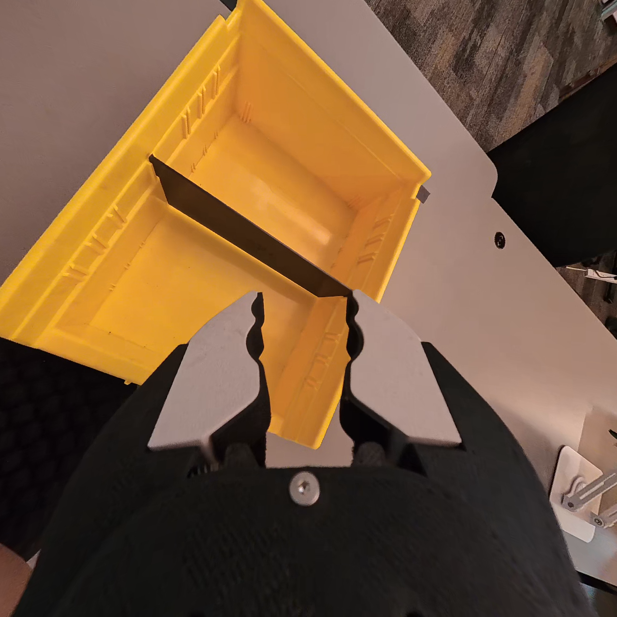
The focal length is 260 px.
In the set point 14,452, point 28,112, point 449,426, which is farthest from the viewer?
point 28,112

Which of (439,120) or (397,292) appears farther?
(439,120)

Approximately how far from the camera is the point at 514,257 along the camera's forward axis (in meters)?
0.540

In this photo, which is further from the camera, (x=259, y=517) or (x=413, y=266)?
(x=413, y=266)

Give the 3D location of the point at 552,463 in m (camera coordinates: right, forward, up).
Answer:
(0.539, 0.572, -0.342)

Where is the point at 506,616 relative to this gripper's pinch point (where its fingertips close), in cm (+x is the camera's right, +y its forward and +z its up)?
(3.0, -10.8, -5.1)

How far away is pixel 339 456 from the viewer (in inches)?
12.78

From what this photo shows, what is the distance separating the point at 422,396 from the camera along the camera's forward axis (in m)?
0.073

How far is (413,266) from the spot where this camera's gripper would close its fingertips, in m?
0.293

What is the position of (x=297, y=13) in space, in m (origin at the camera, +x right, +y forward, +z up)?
(-0.014, 0.318, 0.363)

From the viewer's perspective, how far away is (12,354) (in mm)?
194

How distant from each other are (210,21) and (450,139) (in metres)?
0.372

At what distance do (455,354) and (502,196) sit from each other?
443 mm

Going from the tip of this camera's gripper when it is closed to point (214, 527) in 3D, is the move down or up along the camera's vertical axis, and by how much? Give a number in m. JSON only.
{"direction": "down", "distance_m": 0.045}

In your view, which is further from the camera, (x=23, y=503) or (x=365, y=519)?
(x=23, y=503)

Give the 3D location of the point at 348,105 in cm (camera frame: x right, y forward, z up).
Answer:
(3.6, 23.0, 18.0)

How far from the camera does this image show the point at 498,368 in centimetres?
50.6

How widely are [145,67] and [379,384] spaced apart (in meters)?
0.357

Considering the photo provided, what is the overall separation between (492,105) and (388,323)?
2.308 meters

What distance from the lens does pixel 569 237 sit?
2.196 ft

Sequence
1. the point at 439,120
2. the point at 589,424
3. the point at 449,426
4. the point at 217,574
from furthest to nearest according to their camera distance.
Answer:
the point at 589,424, the point at 439,120, the point at 449,426, the point at 217,574

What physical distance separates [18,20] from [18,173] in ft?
0.419

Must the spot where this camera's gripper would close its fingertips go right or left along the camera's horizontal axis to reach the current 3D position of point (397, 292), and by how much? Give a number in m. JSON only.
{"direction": "right", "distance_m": 0.129}

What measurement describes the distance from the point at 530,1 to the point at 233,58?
306.6 centimetres

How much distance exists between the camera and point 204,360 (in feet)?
0.281

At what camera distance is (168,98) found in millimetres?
169

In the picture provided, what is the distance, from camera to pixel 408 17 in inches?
54.02
